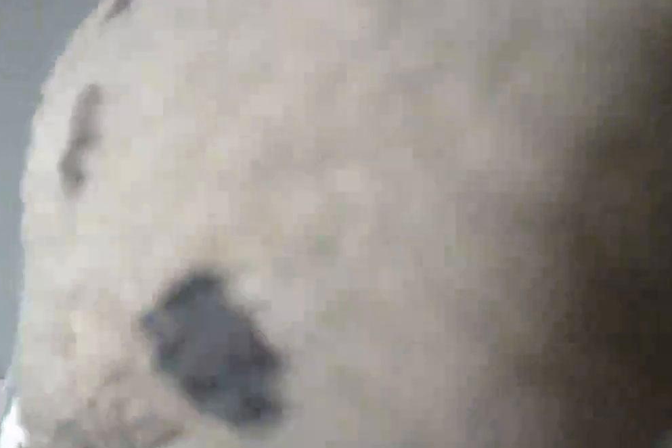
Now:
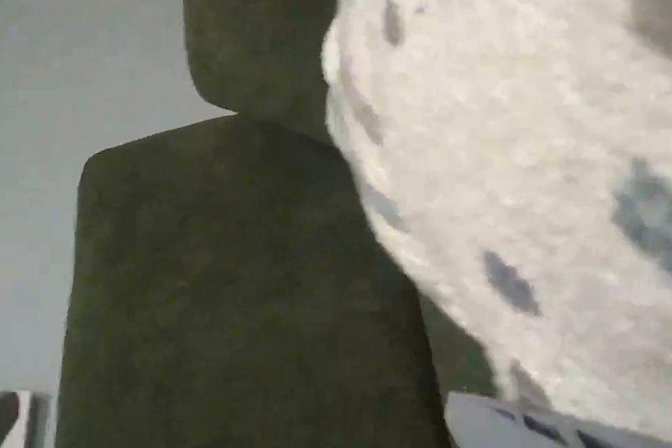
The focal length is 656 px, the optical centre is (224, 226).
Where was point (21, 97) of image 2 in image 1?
[31, 72]
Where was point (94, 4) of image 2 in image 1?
out of view
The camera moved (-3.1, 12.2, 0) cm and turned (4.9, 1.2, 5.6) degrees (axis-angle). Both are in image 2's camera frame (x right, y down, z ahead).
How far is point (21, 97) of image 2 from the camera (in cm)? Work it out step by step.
In image 1: (31, 72)
Lens distortion: small
Corrected for the turn = (31, 72) rotated by (-4.9, -1.2, -5.6) degrees = (8, 149)
Parallax in y = 149 - 97 = 52 px
Pixels from centre = 149 - 226 = -77 px
Depth = (focal length * move down - pixels from centre * move ahead) / parallax = (656 * 12.2 - (-77) * 0) / 52 = (8003.2 - 0) / 52 = 8003.2 / 52 = 153.9 cm
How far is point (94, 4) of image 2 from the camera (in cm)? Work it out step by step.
In image 1: out of view, so can't triangulate
Estimated depth: about 175.4 cm
